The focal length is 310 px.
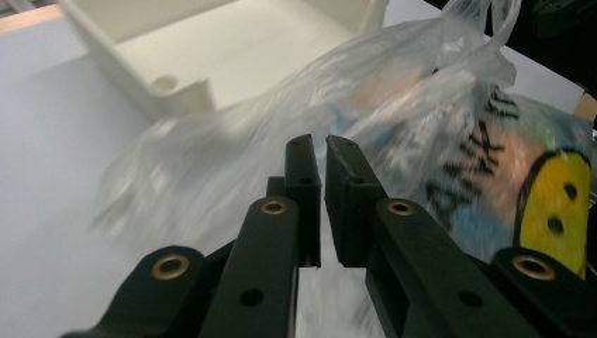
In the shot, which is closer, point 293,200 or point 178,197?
point 293,200

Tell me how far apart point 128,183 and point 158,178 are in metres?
0.023

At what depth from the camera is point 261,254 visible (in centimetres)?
6.2

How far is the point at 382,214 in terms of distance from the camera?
7.3 centimetres

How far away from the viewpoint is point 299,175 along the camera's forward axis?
89 mm

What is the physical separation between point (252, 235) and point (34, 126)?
0.294 meters

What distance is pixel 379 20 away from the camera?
0.346 meters

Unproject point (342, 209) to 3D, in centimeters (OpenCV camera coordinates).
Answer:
(1.3, 1.1, 8.5)

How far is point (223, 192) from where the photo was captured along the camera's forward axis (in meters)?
0.246

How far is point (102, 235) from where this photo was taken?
0.217 metres

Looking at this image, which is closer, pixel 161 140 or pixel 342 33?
pixel 161 140

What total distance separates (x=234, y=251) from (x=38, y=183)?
25.1 cm

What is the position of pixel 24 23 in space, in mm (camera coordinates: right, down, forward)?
(-299, -159, 333)

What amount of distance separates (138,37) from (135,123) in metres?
0.132

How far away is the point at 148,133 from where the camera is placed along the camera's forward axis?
0.267 metres

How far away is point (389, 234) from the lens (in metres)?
0.067

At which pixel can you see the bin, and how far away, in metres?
(175, 90), 0.200 metres

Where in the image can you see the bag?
(435, 106)

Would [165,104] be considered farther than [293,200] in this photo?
Yes
